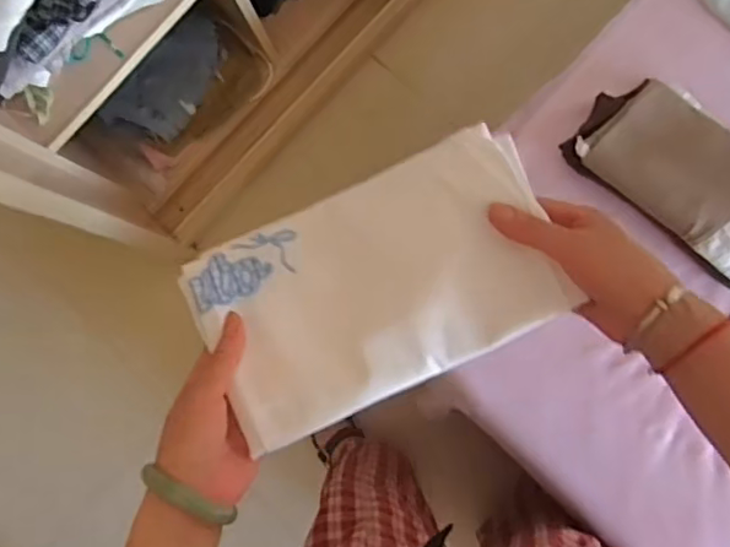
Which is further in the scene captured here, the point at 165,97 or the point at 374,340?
the point at 165,97

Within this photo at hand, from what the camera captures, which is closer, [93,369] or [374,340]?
[374,340]

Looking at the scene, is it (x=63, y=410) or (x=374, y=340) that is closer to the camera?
(x=374, y=340)

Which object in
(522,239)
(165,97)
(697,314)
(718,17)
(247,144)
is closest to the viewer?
(697,314)

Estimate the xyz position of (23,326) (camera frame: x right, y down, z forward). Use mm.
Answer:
(-732, 115, 1473)

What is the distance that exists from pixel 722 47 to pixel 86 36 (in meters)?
0.818

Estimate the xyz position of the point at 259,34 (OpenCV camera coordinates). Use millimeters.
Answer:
(-181, -410, 1194)

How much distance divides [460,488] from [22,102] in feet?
3.009

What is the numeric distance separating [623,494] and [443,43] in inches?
38.16

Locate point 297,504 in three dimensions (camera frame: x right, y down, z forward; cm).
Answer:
(-12.2, 41.7, 125.7)

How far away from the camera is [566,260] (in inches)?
17.59

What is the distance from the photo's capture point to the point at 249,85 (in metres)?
1.285

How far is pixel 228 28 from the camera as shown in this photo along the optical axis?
3.948ft

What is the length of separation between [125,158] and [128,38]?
0.342 metres

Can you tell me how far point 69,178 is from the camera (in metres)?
1.033

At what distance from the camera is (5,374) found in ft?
4.810

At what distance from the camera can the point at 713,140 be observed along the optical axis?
83.3 centimetres

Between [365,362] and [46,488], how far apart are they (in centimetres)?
123.4

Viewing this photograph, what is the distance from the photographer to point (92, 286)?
1466 millimetres

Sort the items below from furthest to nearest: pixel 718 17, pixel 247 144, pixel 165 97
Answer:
1. pixel 247 144
2. pixel 165 97
3. pixel 718 17

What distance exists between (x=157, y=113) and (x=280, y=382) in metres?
0.847

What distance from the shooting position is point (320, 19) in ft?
4.325

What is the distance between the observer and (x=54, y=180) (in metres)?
1.022
